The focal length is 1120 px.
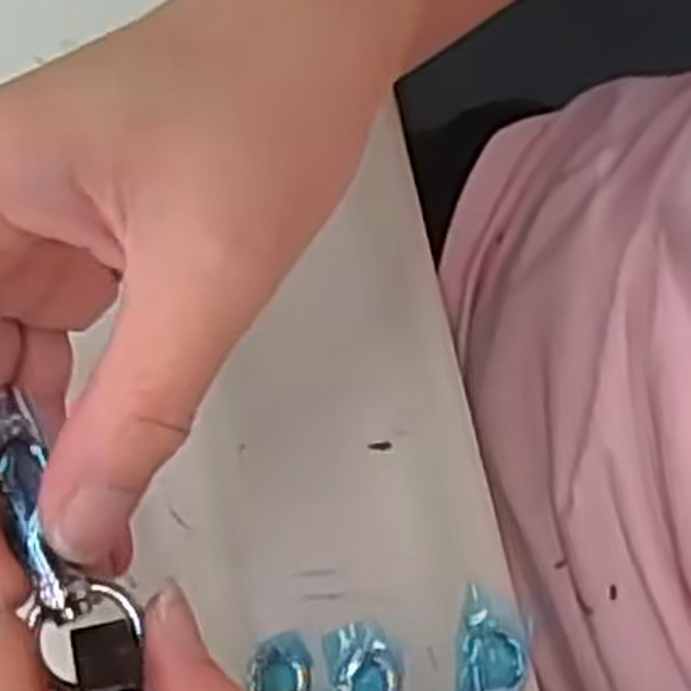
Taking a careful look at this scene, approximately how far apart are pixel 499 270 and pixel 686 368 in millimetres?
125

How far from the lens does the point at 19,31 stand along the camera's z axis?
316 mm

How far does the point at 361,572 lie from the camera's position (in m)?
0.276

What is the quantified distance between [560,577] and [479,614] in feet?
0.308

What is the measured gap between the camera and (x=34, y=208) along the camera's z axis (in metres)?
0.188

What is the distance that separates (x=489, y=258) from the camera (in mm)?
438

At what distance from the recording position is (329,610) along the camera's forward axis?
0.272m

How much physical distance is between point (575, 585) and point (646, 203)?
12.2 centimetres

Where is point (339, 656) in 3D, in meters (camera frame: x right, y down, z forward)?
(-0.001, 0.075, 0.266)

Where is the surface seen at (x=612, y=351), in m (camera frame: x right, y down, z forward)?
(0.080, 0.003, 0.353)

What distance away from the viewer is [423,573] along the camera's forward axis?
27.6 cm

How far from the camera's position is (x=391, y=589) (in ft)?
0.901

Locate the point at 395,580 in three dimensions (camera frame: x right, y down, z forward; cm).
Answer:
(1.2, 5.8, 27.5)

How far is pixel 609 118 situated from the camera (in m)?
0.436

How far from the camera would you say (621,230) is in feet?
1.251
